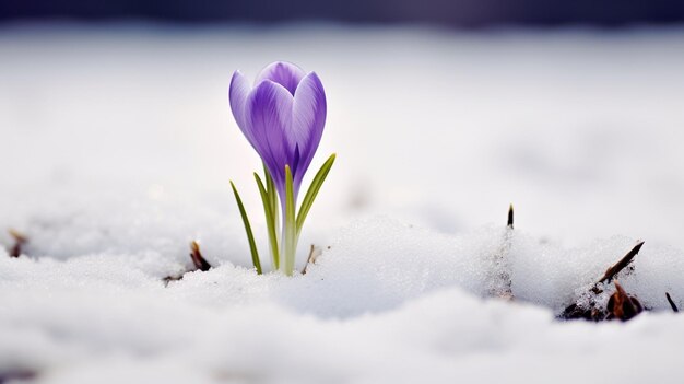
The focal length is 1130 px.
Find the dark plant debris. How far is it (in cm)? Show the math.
Location: (614, 302)
Endpoints: (563, 318), (643, 245)
Span in the image = sqrt((643 - 563)**2 + (318 - 245)**2) = 108 px
Real span ~ 3.7 cm
Depth = focal length * real span / span in the image = 1130 * 3.7 / 108 = 38.7 cm
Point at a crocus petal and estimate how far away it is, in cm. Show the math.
Location: (307, 121)
Endpoints: (297, 185), (313, 72)
Span in the image = sqrt((313 - 297)**2 + (185 - 72)**2) = 114 px
Real span ~ 4.0 cm
Depth = focal length * real span / span in the image = 1130 * 4.0 / 114 = 39.6 cm
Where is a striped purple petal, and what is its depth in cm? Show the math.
Location: (271, 127)
Endpoints: (264, 80), (281, 195)
Span in the image = sqrt((281 - 264)**2 + (195 - 80)**2) = 116 px
Real span ~ 4.1 cm
Depth = focal length * real span / span in the image = 1130 * 4.1 / 116 = 39.9 cm
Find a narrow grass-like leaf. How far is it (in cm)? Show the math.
Location: (290, 224)
Endpoints: (289, 165), (290, 275)
Span in the image = sqrt((290 - 289)**2 + (275 - 165)**2) = 110 px
Real span ~ 4.1 cm
Depth = focal length * real span / span in the image = 1130 * 4.1 / 110 = 42.1 cm
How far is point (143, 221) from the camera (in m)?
0.493
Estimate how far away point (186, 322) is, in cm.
35.1
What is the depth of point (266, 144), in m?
0.403
